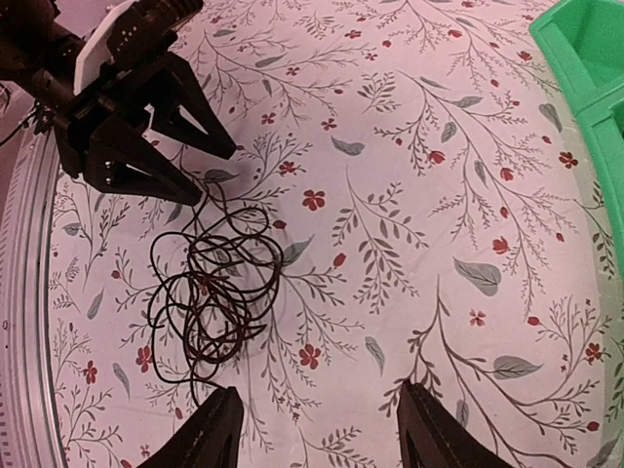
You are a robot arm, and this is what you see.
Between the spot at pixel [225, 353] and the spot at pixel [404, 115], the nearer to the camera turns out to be the spot at pixel [225, 353].
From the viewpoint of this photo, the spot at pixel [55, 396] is 21 centimeters away.
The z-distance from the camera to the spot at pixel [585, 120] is 17 centimeters.
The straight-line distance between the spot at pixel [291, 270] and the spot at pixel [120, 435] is 18 centimeters.
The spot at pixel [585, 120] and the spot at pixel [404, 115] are 14 centimeters apart.
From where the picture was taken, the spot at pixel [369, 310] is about 19 centimeters away.
